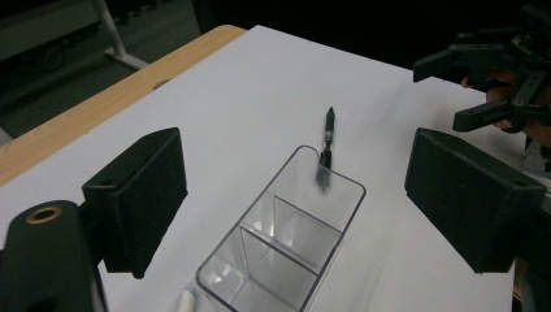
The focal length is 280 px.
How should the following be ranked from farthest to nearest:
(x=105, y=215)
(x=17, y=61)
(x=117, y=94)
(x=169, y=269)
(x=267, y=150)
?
1. (x=17, y=61)
2. (x=117, y=94)
3. (x=267, y=150)
4. (x=169, y=269)
5. (x=105, y=215)

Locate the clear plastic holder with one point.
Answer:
[286,247]

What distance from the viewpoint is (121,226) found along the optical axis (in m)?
0.066

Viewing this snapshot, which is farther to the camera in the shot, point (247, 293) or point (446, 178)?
point (247, 293)

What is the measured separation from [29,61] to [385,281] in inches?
93.83

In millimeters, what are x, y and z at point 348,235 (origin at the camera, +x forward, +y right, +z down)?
(287, 75, 81)

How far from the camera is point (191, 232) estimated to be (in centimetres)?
28.9

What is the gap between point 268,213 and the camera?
225mm

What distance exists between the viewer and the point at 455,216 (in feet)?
0.270

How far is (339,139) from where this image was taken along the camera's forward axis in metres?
0.376

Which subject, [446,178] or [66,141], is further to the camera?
[66,141]

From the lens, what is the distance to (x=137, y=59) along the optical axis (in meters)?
1.730

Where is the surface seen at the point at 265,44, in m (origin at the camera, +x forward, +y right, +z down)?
(0.548, -0.019, -0.217)

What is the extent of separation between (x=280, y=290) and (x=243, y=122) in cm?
22.8

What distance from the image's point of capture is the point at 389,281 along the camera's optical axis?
0.257 meters

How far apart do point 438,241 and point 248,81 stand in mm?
347

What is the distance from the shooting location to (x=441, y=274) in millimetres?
260

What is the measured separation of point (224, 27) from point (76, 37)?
6.280 feet
